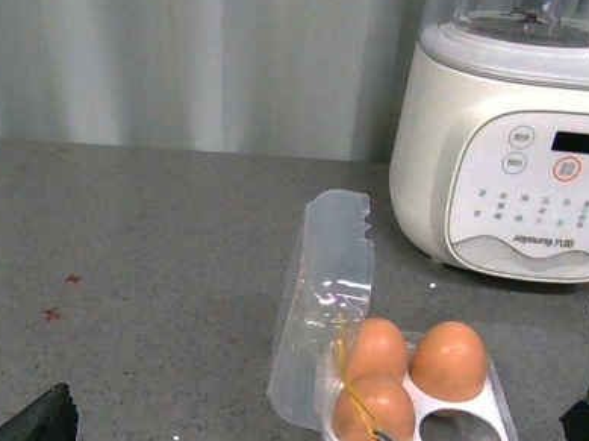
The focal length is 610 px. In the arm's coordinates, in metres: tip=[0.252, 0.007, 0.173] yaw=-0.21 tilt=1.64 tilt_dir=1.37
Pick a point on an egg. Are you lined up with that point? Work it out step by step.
Egg: at (447, 369)
Spot straight below the gripper: below the picture
Offset right in the picture ≈ 0.090 m
Offset up in the picture ≈ 0.187 m
Picture right, in the arm's axes = (cos(yaw), sin(yaw)) = (cos(-0.21), sin(-0.21)) = (0.978, -0.208)
Picture up, in the arm's axes = (-sin(yaw), cos(yaw)) = (0.208, 0.978)
Move = offset right × picture right + offset up × picture up = 0.090 × (0.978, -0.208) + 0.187 × (0.208, 0.978) = (0.127, 0.164) m
Target = tip + move = (0.252, 0.007) + (0.127, 0.164) = (0.379, 0.171) m
Length of the move = √(0.127² + 0.164²) = 0.207 m
Lined up (within 0.02 m)? 0.207 ≥ 0.02, so no
